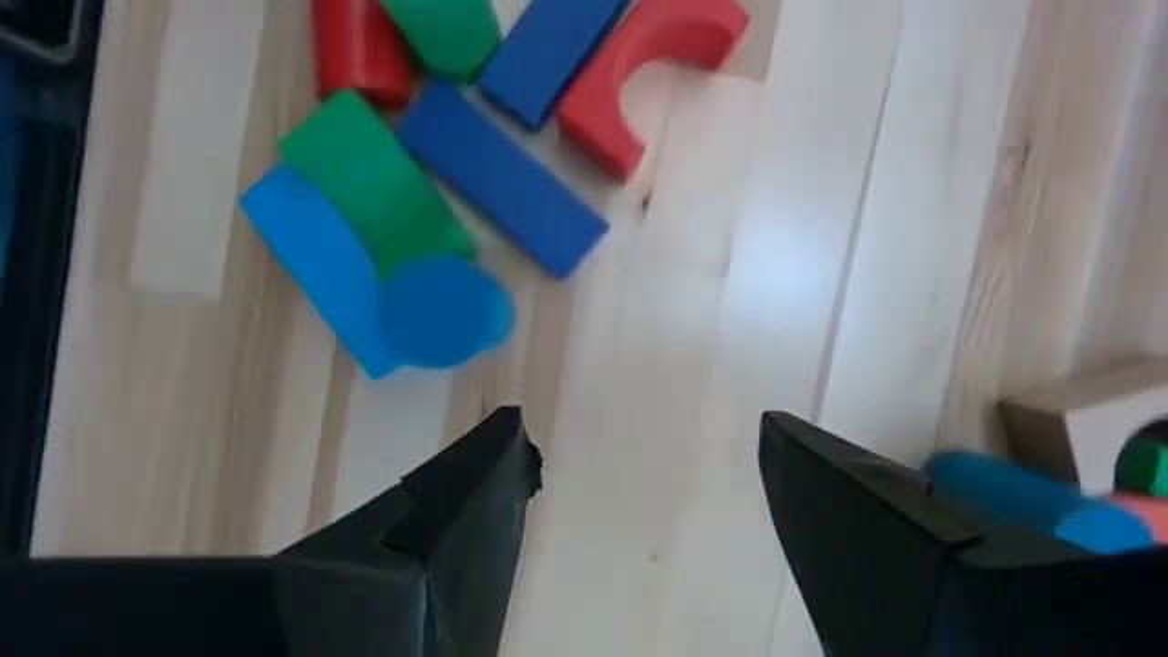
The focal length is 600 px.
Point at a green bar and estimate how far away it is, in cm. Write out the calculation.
Location: (342, 152)
Opposite edges: (349, 221), (415, 165)
Span in pixels = √((415 - 349)² + (221 - 165)²) = 87 px
True span ≈ 2.8 cm
Depth = focal length · true span / span in pixels = 600 · 2.8 / 87 = 19.3 cm
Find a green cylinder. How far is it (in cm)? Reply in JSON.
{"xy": [460, 48], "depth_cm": 18.3}
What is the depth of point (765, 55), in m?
0.208
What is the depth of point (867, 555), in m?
0.073
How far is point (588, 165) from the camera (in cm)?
20.9
